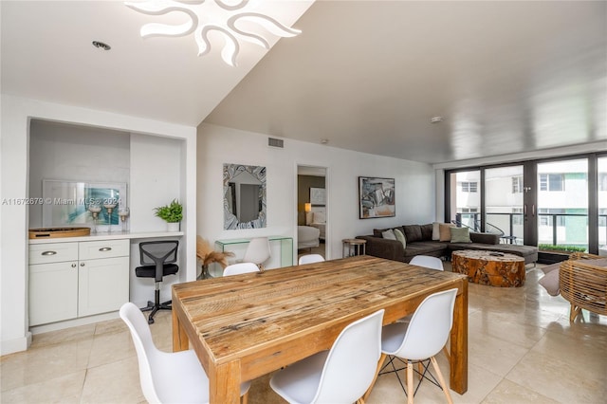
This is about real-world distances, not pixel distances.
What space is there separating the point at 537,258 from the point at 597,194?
5.28 ft

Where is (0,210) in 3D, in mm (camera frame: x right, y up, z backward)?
(-2723, -72, -2354)

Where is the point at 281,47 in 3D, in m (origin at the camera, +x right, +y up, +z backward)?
(-0.17, 1.17, -1.99)

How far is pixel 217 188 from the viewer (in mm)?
3975

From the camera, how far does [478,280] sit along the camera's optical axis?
434 centimetres

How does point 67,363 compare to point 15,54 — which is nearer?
point 15,54

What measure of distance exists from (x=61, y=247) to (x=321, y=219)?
6.73 meters

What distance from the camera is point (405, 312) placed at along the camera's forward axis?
1.51 meters

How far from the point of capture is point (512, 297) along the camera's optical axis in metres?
3.69

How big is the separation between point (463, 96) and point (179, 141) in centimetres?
358

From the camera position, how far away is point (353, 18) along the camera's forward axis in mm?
1678

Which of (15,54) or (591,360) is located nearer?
(15,54)

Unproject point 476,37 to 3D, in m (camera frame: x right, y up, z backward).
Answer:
(1.24, 1.17, -1.87)

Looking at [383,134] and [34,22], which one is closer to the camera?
[34,22]

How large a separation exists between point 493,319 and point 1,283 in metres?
4.97

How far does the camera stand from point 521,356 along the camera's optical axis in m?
2.26

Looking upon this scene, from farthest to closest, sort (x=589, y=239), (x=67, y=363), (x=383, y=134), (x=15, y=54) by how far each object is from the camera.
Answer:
(x=589, y=239) > (x=383, y=134) > (x=67, y=363) > (x=15, y=54)

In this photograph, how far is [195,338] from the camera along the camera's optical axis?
109cm

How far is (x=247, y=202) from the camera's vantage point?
4.25 meters

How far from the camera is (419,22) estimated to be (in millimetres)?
1709

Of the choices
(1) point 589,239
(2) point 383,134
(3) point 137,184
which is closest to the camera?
(3) point 137,184

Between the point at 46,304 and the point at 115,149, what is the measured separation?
1892 millimetres

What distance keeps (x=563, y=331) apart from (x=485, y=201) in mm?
4677
